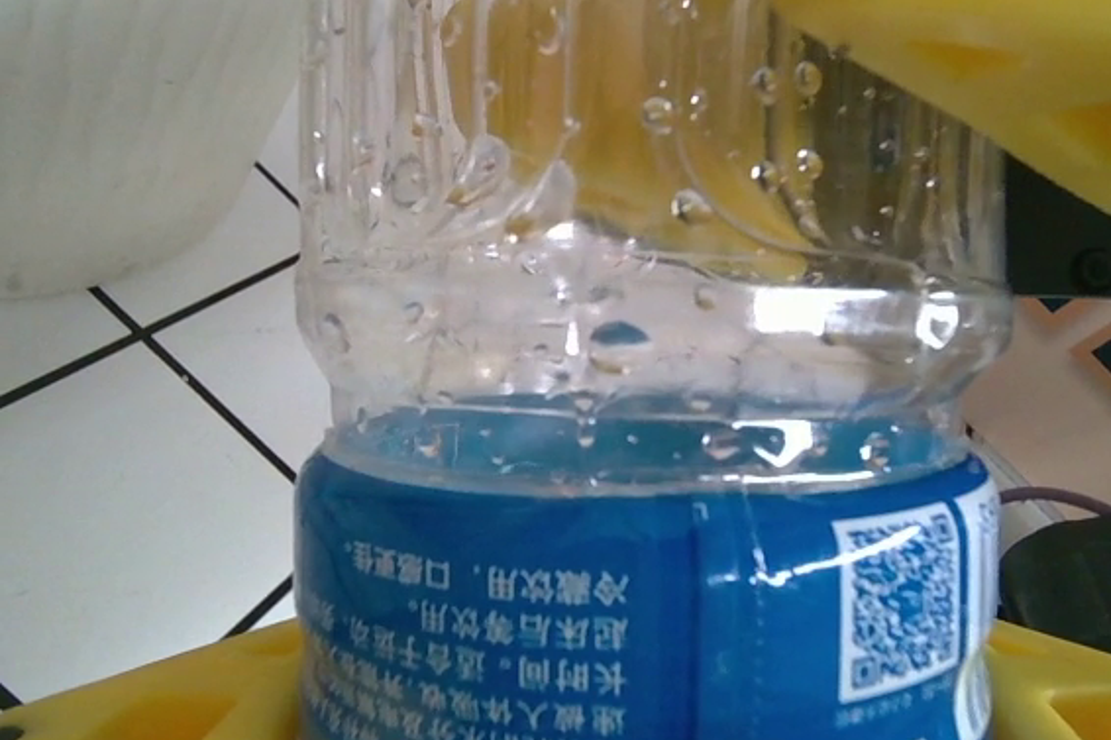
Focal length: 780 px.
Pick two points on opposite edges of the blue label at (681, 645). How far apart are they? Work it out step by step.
Physical size ≈ 5.4 cm
Edges: (308, 644), (980, 646)
Size in pixels = √((980 - 308)² + (646 - 644)²) = 672 px
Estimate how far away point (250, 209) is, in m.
0.333
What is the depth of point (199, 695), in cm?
7.0
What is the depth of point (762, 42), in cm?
6.4
